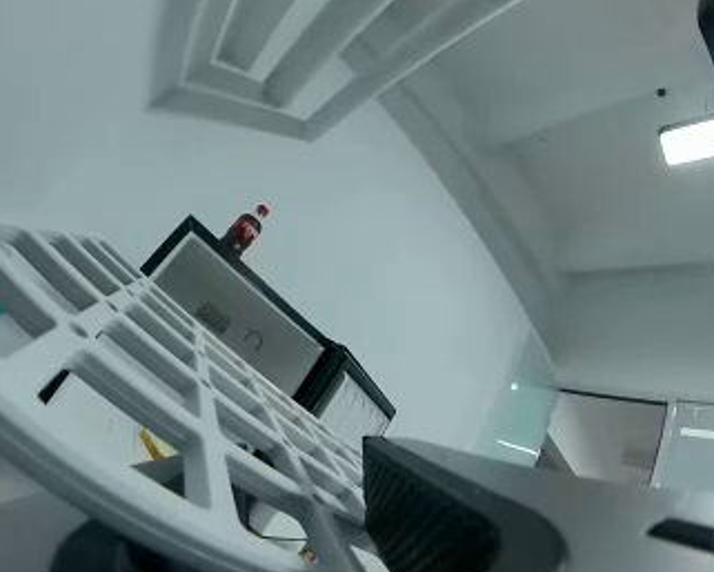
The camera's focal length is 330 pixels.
1. The spot at (559, 332) from the spot at (408, 123), distance? Answer in m.
about 2.13 m
2. The spot at (248, 261) — depth? Answer in m.
about 1.13 m
3. closer to camera: the spot at (408, 123) or the spot at (268, 101)?
the spot at (268, 101)
4. How far is it from the spot at (248, 261) over to the spot at (572, 107)? Answer in m.
about 1.89 m
5. How far are the spot at (474, 379) and the spot at (268, 101) from each other? Answer in m.
about 1.79 m
